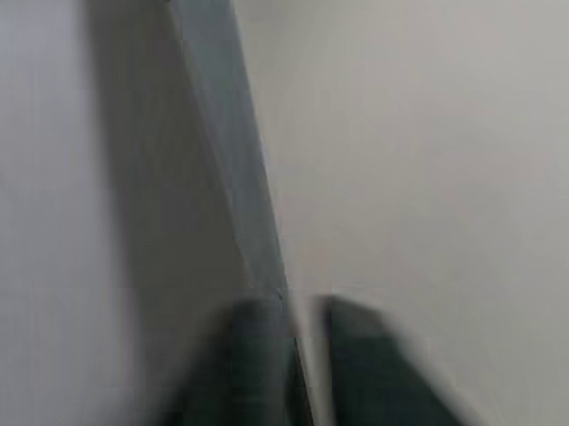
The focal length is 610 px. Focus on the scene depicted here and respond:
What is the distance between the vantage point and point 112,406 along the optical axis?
10.4 cm

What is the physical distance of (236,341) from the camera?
7.7cm

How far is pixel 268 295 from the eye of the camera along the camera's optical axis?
0.339 ft

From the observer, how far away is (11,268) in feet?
0.376

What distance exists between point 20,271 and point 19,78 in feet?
0.154

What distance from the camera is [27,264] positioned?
0.115 m

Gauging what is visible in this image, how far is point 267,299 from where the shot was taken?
0.283ft

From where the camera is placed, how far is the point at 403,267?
120 millimetres

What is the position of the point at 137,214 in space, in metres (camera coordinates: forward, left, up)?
(0.122, 0.030, 0.000)

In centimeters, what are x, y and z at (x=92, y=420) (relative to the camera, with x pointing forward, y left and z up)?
(10.3, 3.4, -3.7)

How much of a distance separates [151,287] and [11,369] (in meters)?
0.030

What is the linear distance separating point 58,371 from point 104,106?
5.8 cm

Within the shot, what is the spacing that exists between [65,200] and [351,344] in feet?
0.237

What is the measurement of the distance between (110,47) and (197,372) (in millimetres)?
91

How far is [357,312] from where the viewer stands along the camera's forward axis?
0.084 meters

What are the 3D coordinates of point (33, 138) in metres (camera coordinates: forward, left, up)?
(0.128, 0.054, 0.016)

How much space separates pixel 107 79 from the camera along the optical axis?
135mm
